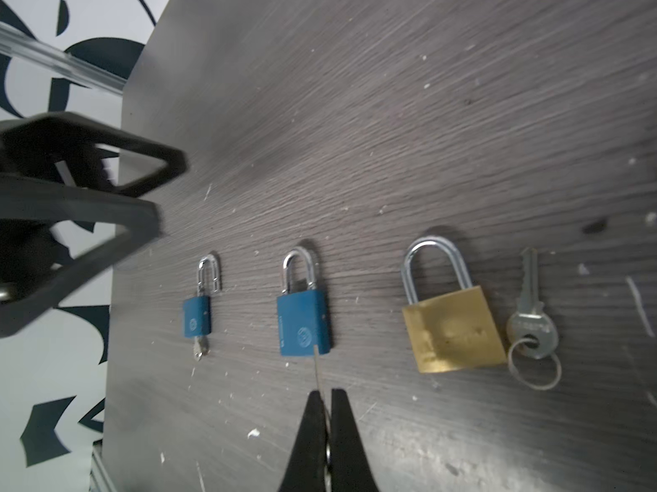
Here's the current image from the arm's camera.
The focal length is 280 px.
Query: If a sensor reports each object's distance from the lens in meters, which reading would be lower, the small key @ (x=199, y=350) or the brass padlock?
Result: the brass padlock
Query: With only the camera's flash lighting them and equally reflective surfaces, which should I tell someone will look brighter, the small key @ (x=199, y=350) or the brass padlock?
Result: the brass padlock
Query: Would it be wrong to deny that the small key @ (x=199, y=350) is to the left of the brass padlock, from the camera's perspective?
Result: yes
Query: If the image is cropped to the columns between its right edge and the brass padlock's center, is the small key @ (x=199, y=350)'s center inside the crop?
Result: no
